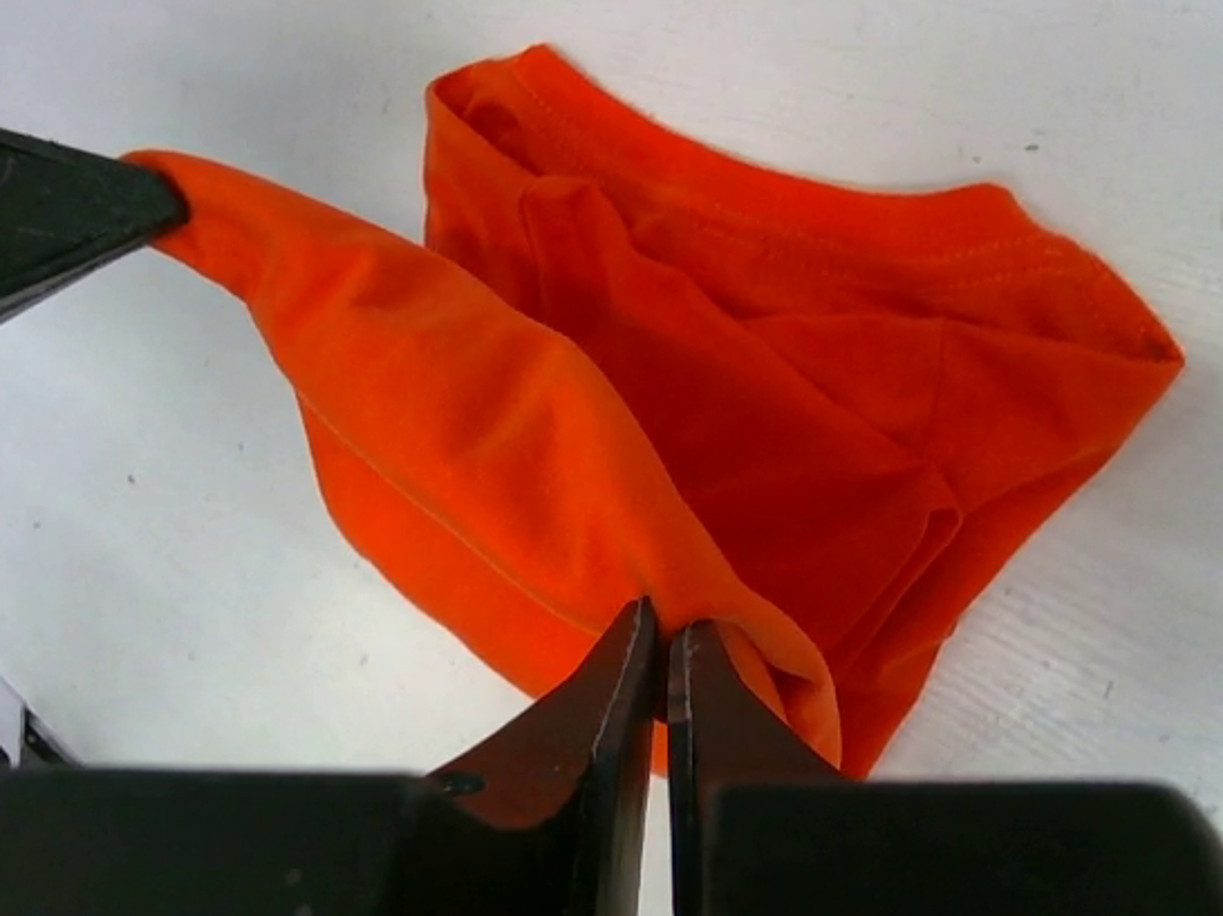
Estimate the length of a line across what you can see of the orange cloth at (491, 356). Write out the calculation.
Physical span ≈ 23.9 cm
Opposite edges: (185, 262), (1037, 524)
Span in the image = √((1037 − 185)² + (524 − 262)²) = 891 px
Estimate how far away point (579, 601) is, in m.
0.17
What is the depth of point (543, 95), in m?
0.31
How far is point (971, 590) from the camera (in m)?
0.26
